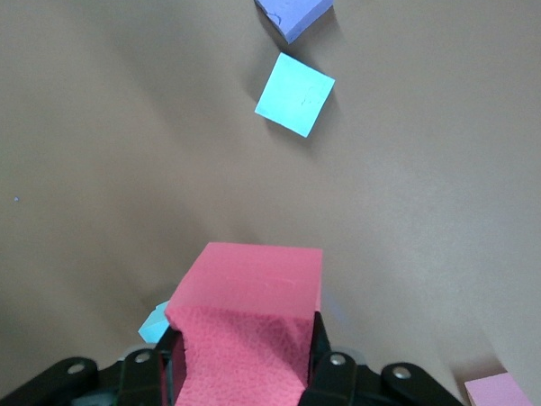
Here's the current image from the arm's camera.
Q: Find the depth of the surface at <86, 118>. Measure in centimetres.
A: I'd estimate 43.1 cm.
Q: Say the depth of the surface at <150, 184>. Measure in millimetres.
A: That's 447 mm.
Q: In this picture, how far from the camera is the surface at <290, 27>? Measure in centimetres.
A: Roughly 32.5 cm.
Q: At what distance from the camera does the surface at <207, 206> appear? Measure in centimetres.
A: Roughly 44.7 cm.
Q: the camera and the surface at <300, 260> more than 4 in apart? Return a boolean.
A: True
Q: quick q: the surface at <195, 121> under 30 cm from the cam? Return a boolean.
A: False
